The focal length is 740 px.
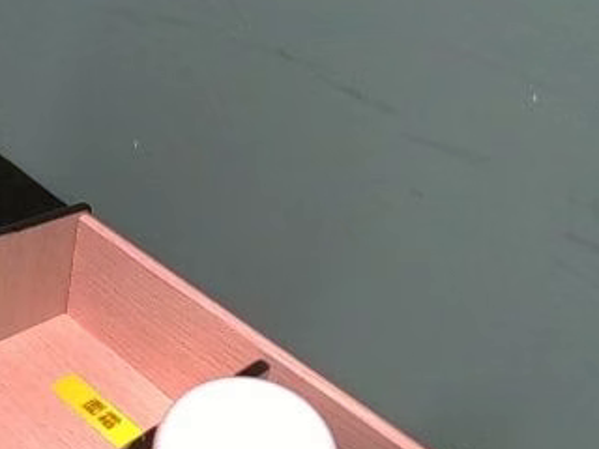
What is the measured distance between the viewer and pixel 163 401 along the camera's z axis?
301mm

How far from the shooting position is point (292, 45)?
42.6 centimetres

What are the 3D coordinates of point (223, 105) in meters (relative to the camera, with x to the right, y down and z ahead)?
(-0.048, -0.074, 0.465)

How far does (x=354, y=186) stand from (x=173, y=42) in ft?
0.511

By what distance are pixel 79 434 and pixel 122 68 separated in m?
0.307

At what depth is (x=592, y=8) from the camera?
1.108ft

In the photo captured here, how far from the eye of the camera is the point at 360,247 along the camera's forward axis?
433mm

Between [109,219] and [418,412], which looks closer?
[418,412]

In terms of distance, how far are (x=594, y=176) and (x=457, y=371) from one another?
0.127 meters

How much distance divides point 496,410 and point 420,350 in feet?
0.166

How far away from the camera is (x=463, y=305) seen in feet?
1.326

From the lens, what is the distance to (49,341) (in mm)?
311

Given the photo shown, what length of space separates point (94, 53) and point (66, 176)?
10.8 cm

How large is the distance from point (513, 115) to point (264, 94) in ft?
0.477

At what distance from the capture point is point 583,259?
364mm

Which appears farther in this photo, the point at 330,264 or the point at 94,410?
the point at 330,264

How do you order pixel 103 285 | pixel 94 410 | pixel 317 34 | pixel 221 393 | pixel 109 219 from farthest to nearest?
pixel 109 219, pixel 317 34, pixel 103 285, pixel 94 410, pixel 221 393

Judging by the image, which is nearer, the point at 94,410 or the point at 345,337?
the point at 94,410

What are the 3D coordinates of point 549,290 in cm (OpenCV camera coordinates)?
(11.9, 3.3, 37.7)

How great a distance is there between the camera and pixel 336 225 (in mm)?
438

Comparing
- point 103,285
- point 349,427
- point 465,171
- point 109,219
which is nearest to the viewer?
point 349,427

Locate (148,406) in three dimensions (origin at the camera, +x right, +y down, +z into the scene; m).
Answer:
(-0.062, 0.076, 0.296)

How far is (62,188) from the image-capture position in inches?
22.95
